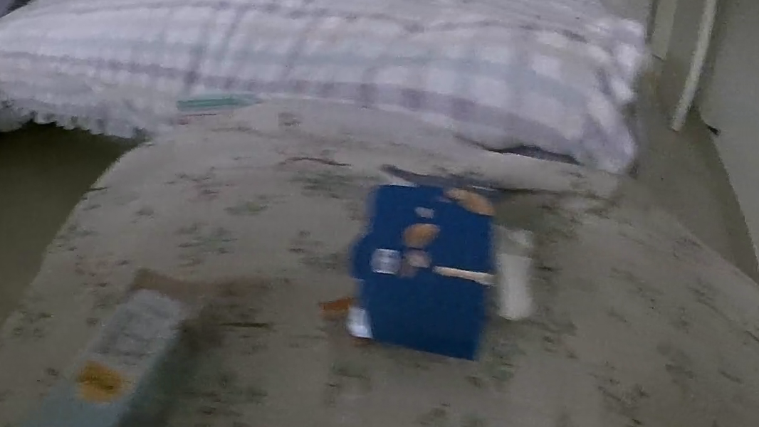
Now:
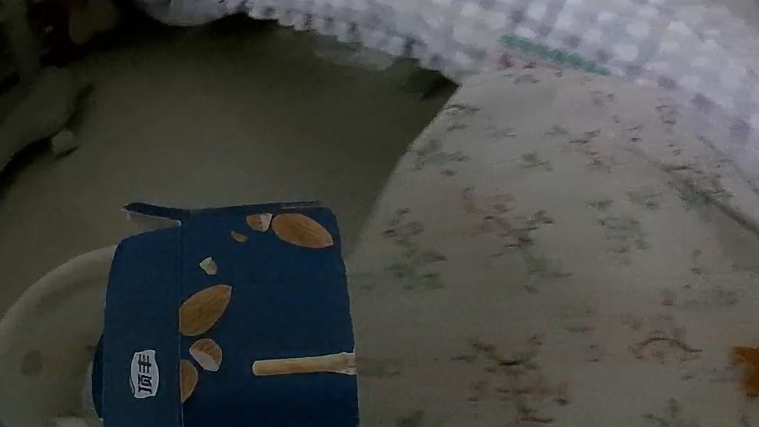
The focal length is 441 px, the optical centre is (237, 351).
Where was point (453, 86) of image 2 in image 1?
hidden
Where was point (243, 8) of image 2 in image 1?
[32, 115]
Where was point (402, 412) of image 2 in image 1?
[2, 421]
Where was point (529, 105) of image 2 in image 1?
[153, 167]
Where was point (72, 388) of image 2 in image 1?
out of view
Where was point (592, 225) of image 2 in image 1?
[171, 252]
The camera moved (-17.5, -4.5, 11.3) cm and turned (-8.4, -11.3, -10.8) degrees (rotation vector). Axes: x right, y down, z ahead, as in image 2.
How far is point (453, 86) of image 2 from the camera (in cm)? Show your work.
Match in image 1: hidden, so can't triangulate
Depth by eye ≈ 71.7 cm
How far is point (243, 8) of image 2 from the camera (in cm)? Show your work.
Match in image 1: (32, 115)
Lens distortion: too large to triangulate
Depth by eye ≈ 60.5 cm
